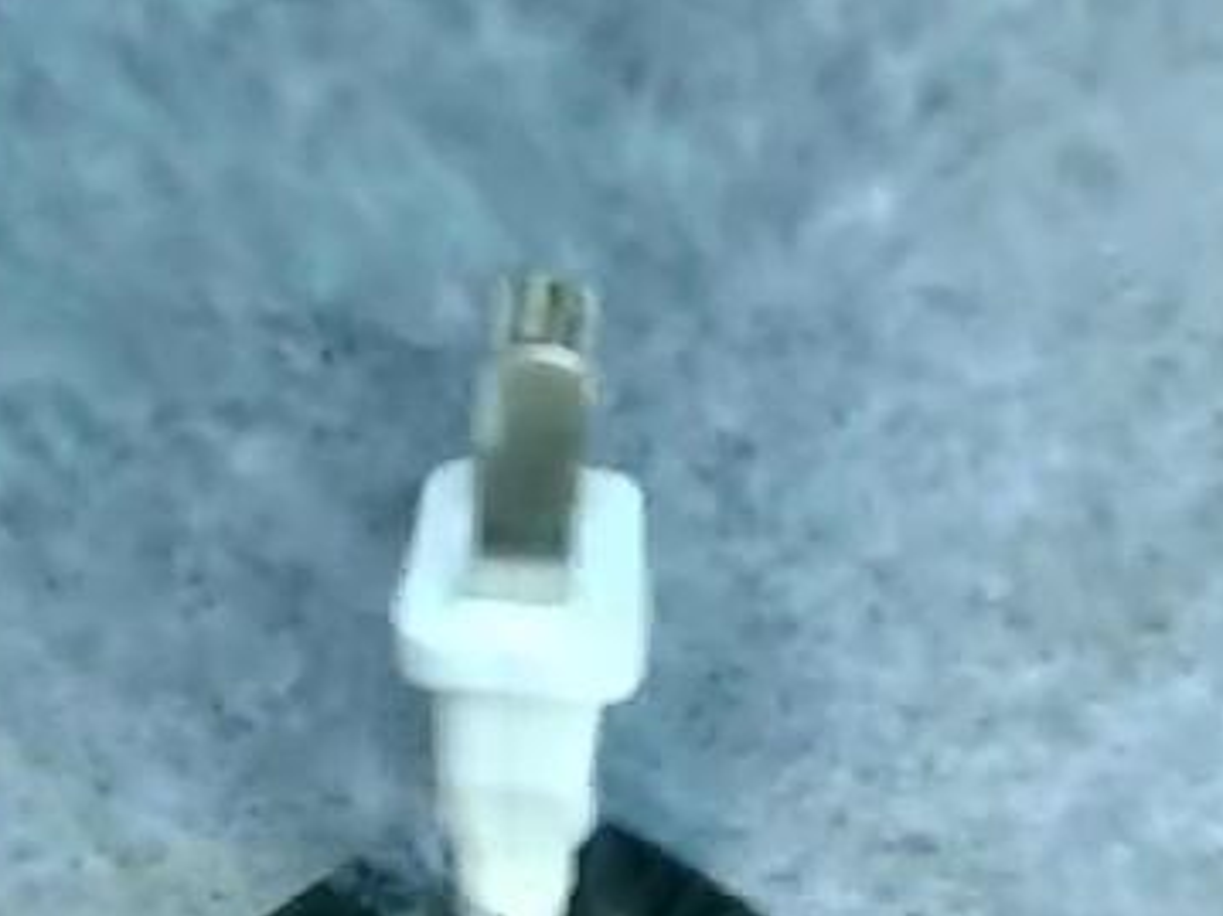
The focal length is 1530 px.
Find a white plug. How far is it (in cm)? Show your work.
Location: (539, 645)
Edges: (394, 619), (638, 680)
Size in the image = √((638 - 394)² + (680 - 619)²) = 252 px
Real size ≈ 1.4 cm
Distance = focal length · real size / size in the image = 1530 · 1.4 / 252 = 8.5 cm
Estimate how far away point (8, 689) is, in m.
0.114
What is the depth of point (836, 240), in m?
0.094
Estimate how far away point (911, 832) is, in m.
0.114
